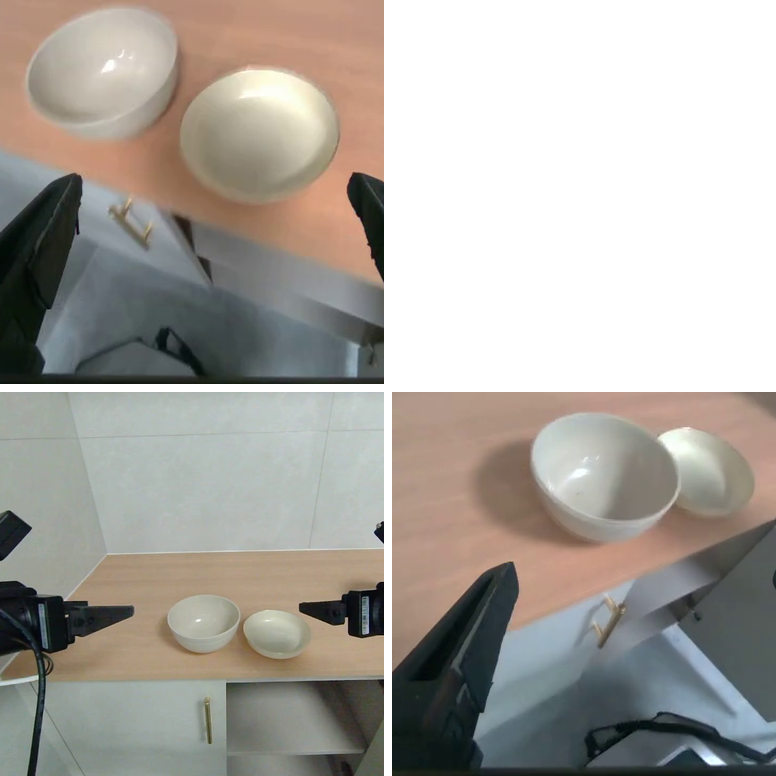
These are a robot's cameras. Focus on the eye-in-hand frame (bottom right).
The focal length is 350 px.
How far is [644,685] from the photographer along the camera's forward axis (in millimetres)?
1056

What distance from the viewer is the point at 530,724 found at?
0.953 meters

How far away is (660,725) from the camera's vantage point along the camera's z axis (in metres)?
0.813

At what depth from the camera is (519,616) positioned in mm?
292

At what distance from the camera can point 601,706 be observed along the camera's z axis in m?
1.008

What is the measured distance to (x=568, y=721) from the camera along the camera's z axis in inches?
38.42

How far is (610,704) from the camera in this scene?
3.330 feet

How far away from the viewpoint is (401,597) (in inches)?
11.33

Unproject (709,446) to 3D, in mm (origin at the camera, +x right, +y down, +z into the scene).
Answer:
(165, -180, 443)

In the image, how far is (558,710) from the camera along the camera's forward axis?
0.982 metres

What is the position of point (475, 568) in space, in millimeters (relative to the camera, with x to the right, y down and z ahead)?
(-91, -13, 310)

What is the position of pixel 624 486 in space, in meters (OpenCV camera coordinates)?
(0.044, -0.106, 0.375)
